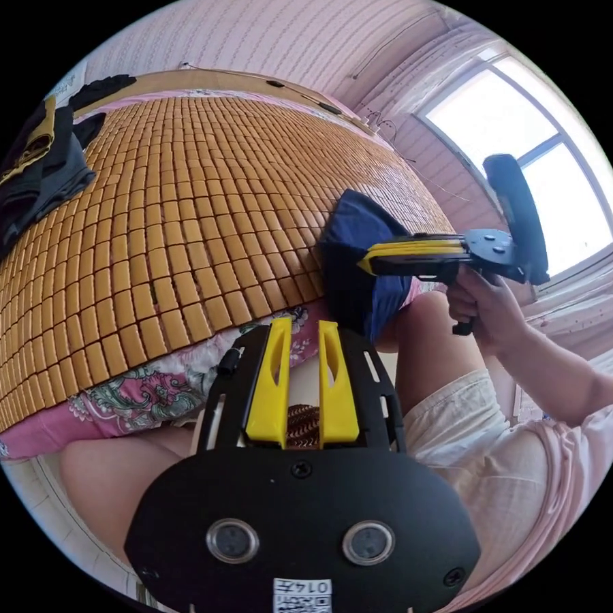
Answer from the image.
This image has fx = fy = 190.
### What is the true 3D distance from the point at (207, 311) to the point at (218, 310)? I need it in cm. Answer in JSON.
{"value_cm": 1.4}

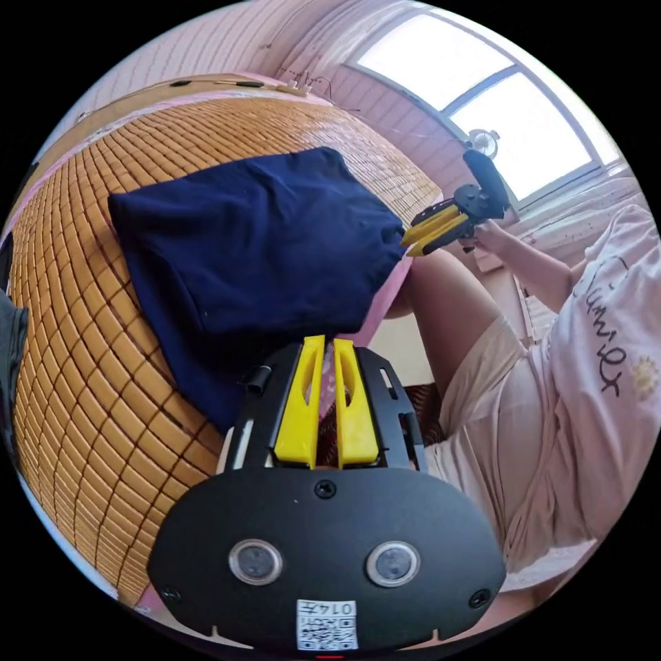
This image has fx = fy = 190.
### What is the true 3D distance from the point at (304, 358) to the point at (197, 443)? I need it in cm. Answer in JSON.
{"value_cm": 16.4}

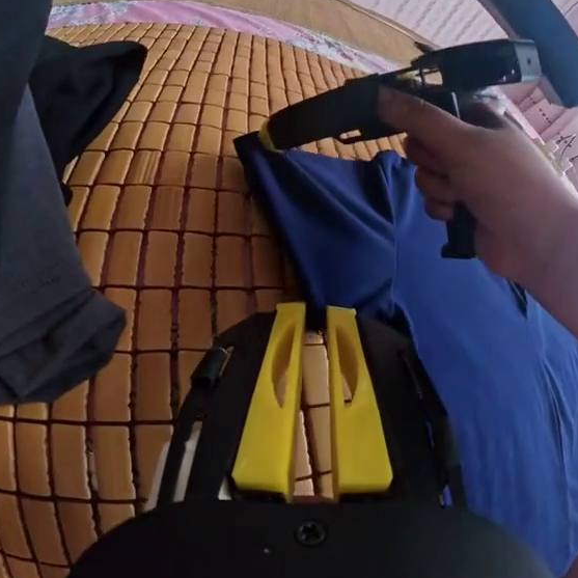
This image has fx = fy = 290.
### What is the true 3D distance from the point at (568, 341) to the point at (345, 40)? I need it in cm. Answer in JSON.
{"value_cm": 89.7}

